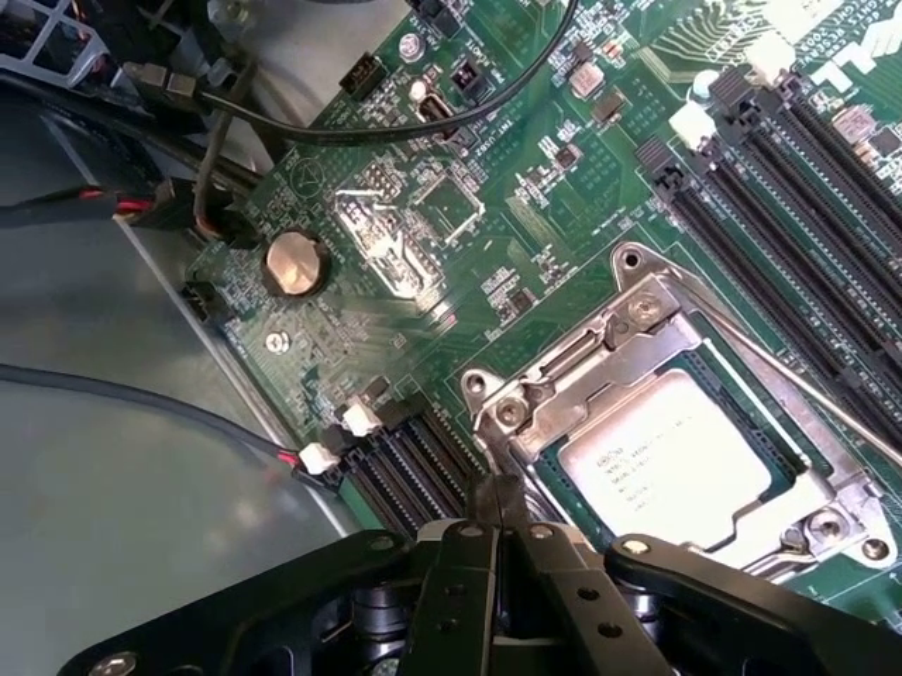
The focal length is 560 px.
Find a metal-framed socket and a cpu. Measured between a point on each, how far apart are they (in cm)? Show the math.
Metal-framed socket: pixel (557, 380), depth ≈ 15.3 cm
Cpu: pixel (678, 458), depth ≈ 14.3 cm
Gap across the image ≈ 3.5 cm
Depth gap = 15.3 − 14.3 = 1.0 cm
Distance = √(gap across the image² + depth gap²) = √(3.5² + 1.0²) = 3.6 cm
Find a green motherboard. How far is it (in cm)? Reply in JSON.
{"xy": [467, 197], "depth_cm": 16.1}
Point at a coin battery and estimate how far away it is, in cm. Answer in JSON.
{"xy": [295, 264], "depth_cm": 17.6}
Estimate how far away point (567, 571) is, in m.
0.092
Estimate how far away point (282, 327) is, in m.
0.187
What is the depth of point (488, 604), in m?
0.081
